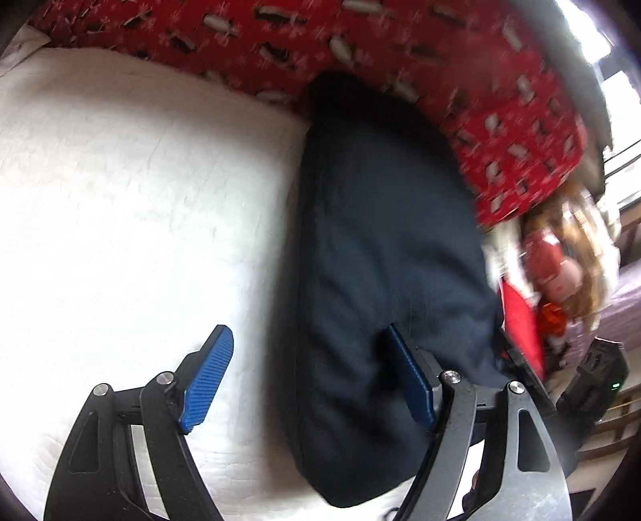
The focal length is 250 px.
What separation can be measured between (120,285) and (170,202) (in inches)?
2.58

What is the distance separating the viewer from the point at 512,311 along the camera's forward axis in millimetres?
412

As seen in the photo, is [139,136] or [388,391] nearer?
[388,391]

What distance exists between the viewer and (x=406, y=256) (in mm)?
143

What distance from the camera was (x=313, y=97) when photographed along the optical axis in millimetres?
225

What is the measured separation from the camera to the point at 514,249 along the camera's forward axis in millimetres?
473

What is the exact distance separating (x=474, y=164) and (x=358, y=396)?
32.8 centimetres

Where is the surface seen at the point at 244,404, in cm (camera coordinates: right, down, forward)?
(-4.1, 8.6, 13.1)

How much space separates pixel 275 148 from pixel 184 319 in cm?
16.5

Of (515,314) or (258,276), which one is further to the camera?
(515,314)

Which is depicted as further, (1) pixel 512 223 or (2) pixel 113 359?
(1) pixel 512 223

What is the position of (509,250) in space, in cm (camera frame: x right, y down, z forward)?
(48.8, -3.4, 46.2)

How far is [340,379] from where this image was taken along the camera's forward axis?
0.11 m

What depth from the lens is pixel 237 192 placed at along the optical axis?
0.577ft

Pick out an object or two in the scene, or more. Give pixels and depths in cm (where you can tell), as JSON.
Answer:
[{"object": "red quilt", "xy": [401, 52]}, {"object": "dark garment", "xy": [381, 249], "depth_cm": 14.1}]

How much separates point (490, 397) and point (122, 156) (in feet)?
0.85

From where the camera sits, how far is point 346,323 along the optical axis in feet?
0.39

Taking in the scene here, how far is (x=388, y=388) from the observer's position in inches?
4.22
